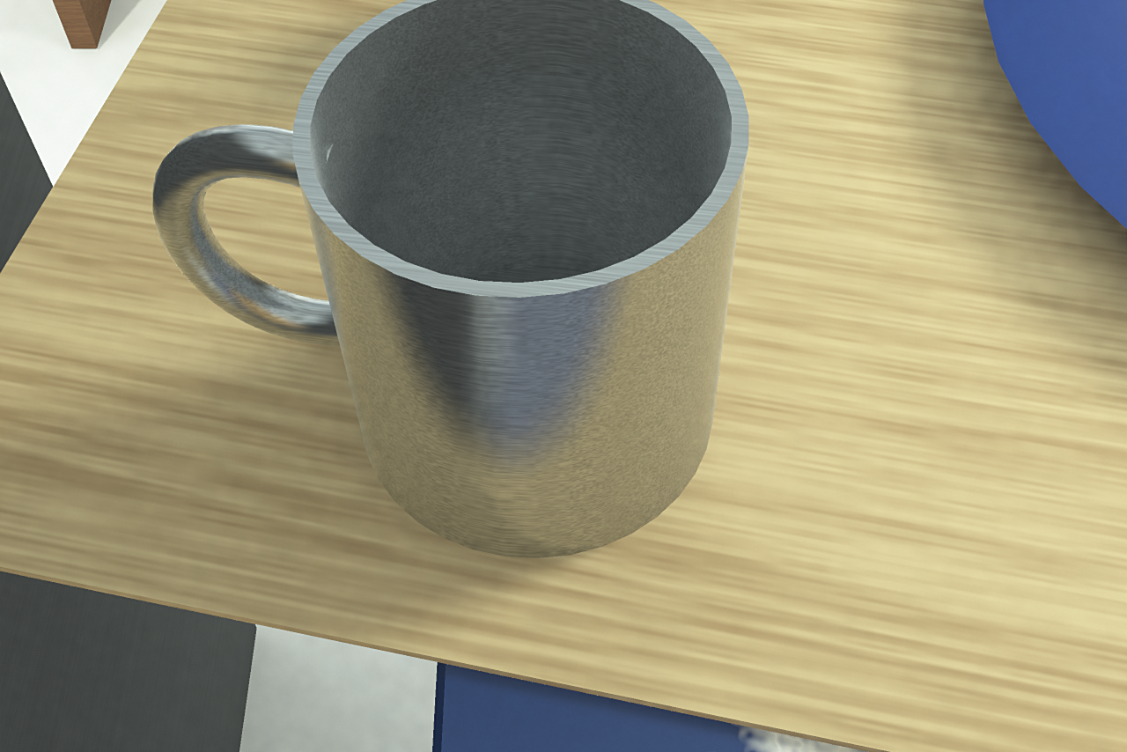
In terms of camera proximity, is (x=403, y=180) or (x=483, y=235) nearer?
(x=403, y=180)

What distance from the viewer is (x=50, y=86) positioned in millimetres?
1691

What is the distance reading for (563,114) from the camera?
283 millimetres

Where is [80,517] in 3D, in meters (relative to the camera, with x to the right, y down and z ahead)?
(-0.103, 0.030, 0.290)

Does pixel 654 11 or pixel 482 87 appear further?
pixel 482 87

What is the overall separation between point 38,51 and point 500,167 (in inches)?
63.83

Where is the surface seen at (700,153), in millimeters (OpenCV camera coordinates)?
(27, -43, 262)

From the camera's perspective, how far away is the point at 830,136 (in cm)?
35.3

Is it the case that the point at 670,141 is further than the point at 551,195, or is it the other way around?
the point at 551,195

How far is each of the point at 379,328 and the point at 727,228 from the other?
0.204 ft

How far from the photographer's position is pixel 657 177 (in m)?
0.283

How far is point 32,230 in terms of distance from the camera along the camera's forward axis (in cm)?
33.8

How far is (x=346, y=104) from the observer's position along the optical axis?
9.94 inches

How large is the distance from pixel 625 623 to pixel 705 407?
4.7 centimetres

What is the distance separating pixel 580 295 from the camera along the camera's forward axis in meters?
0.214

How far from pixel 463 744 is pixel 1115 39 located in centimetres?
25.0

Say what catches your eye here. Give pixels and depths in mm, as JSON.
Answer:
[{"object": "mug", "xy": [508, 196], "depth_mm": 303}]

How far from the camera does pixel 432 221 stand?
299 mm
